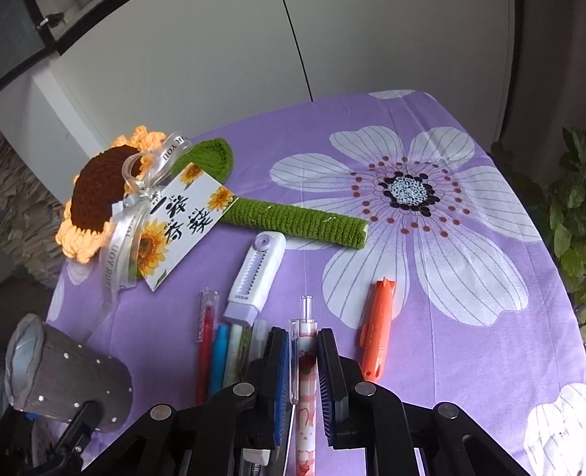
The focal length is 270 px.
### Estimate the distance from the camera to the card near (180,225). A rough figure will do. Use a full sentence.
The card near (180,225) has a depth from the camera of 23 cm.

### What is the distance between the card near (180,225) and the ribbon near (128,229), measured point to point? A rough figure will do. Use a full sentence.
The ribbon near (128,229) lies at a distance from the card near (180,225) of about 5 cm.

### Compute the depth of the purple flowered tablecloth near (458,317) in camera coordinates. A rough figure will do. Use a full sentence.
The z-distance from the camera to the purple flowered tablecloth near (458,317) is 15 cm.

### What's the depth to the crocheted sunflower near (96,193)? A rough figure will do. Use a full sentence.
The depth of the crocheted sunflower near (96,193) is 25 cm.

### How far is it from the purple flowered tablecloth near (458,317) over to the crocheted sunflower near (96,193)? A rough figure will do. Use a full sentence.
As the crow flies, the purple flowered tablecloth near (458,317) to the crocheted sunflower near (96,193) is 37 cm.

